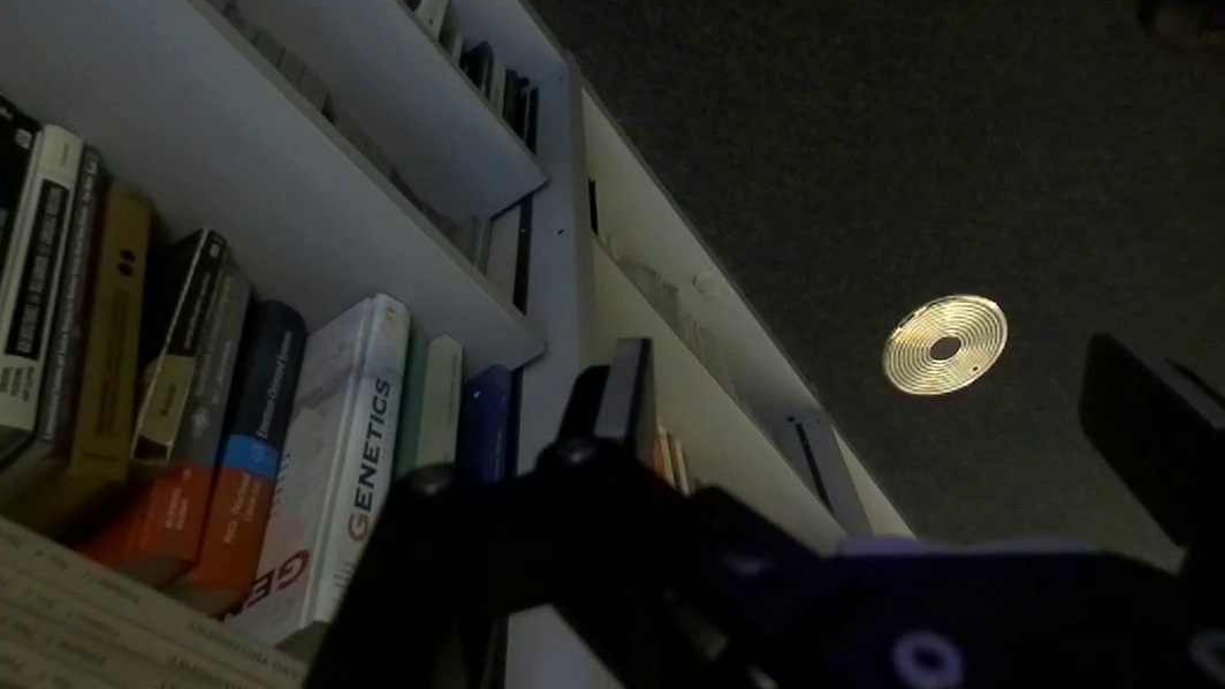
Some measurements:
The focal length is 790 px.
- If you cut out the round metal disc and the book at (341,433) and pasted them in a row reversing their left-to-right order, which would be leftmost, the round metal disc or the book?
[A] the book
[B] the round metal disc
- B
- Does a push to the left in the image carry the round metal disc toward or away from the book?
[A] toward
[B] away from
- A
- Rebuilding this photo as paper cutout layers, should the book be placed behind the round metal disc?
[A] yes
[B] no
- B
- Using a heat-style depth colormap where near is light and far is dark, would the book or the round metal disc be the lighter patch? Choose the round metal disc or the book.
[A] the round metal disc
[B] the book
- B
